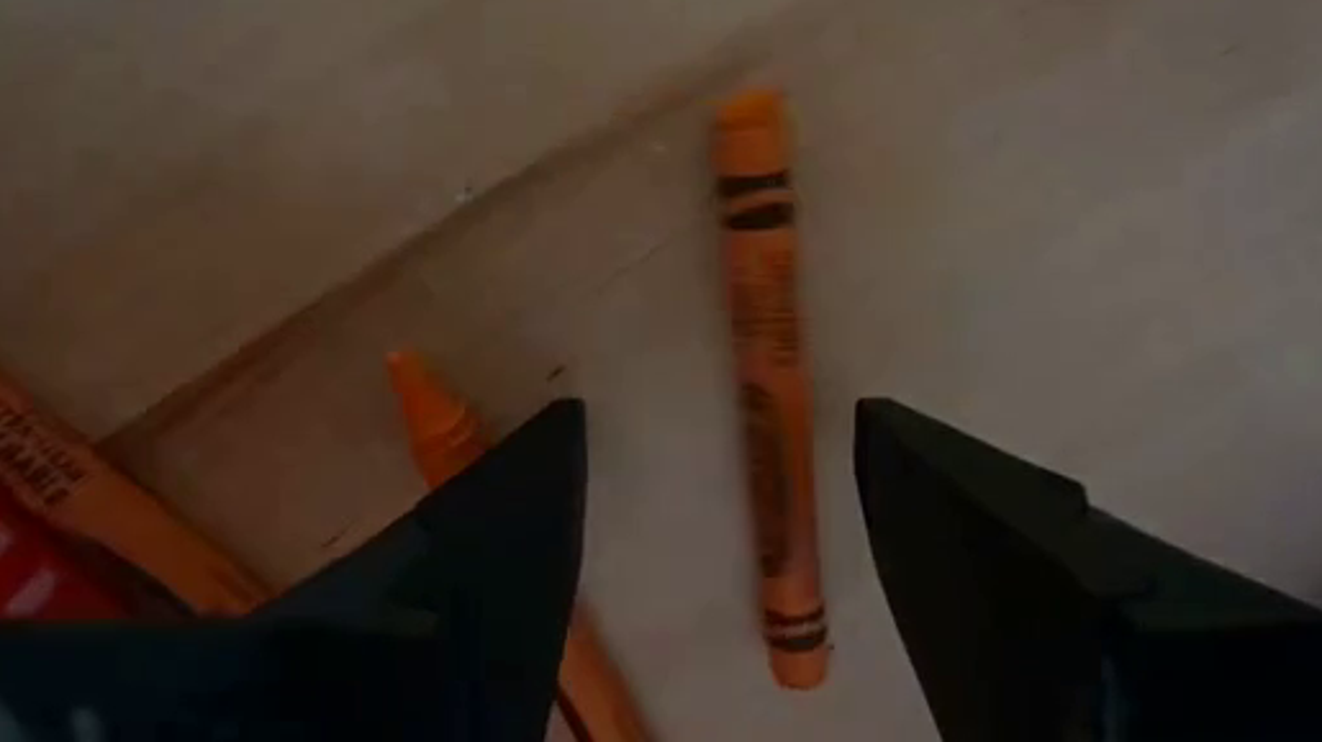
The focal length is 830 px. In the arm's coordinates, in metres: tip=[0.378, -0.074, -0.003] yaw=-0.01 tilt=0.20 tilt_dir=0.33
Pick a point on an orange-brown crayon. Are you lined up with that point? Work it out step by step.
Orange-brown crayon: at (447, 432)
Spot straight below the gripper: (732, 432)
Gap right in the image ≈ -0.035 m
Gap up in the image ≈ 0.007 m
Image right, in the arm's axes = (cos(yaw), sin(yaw)) = (cos(-0.01), sin(-0.01)) = (1.000, -0.010)
Image up, in the arm's axes = (-sin(yaw), cos(yaw)) = (0.010, 1.000)
Move = gap right × image right + gap up × image up = -0.035 × (1.000, -0.010) + 0.007 × (0.010, 1.000) = (-0.035, 0.007) m
Goal = tip + move = (0.378, -0.074) + (-0.035, 0.007) = (0.343, -0.067) m
Distance to move = √((-0.035)² + 0.007²) = 0.036 m
Lined up (within 0.02 m)? 0.036 ≥ 0.02, so no
